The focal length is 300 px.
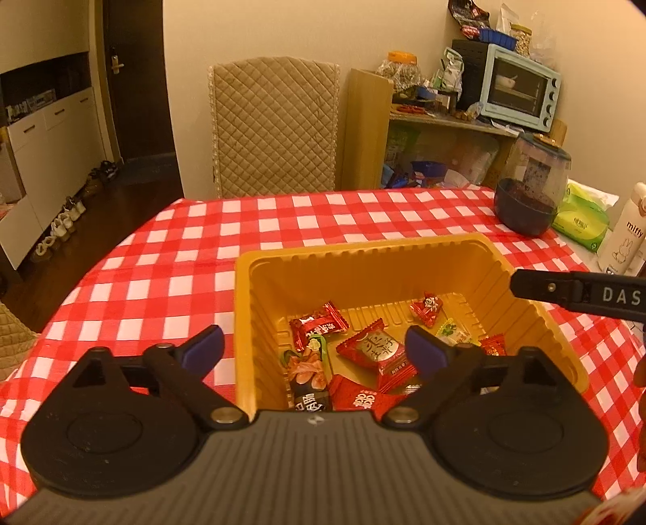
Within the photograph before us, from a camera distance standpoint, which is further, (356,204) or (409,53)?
(409,53)

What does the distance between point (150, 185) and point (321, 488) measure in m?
2.587

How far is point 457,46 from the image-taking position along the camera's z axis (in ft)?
3.079

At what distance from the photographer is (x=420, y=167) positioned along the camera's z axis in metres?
1.158

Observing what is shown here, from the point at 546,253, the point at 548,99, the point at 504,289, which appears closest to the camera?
the point at 504,289

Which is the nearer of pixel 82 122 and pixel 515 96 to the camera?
pixel 515 96

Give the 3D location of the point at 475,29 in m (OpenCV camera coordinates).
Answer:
(0.632, -0.887, 0.806)

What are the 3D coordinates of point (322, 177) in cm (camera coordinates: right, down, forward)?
(2.6, -28.5, 107.5)

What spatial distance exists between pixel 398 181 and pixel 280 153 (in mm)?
428

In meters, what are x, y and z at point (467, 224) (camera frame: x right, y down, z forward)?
(0.247, -0.051, 0.445)

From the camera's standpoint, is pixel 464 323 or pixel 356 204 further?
pixel 356 204

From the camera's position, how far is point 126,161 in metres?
2.545

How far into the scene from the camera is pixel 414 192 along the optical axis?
0.527m

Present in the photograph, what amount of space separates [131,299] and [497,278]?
40.8 cm

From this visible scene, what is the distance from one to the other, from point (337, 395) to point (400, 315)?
0.408 feet

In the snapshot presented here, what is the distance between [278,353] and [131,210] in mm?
2099

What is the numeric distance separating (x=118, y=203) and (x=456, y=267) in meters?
2.377

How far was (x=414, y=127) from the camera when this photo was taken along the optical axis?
1.214 metres

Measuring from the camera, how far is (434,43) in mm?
992

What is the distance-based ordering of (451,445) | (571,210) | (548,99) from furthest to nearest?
(548,99) → (571,210) → (451,445)

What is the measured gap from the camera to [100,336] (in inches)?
10.09

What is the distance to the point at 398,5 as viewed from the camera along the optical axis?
2.892 feet

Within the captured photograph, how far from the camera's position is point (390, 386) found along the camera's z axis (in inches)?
8.47
